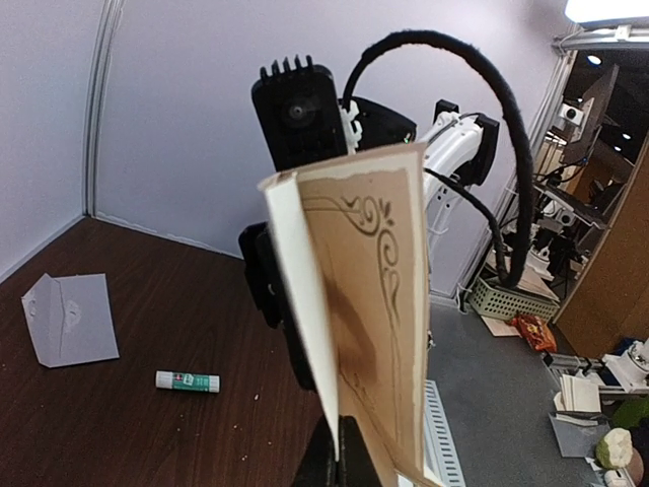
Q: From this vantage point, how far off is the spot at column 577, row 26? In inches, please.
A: 20.2 inches
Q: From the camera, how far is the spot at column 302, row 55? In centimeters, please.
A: 61.5 centimeters
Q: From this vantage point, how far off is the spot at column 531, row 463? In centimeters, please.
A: 44.6 centimeters
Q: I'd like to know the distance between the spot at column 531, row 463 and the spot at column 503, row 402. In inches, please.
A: 5.7 inches
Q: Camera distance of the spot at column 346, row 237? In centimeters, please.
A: 7.6 centimeters
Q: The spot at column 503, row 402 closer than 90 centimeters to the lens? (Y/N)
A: Y
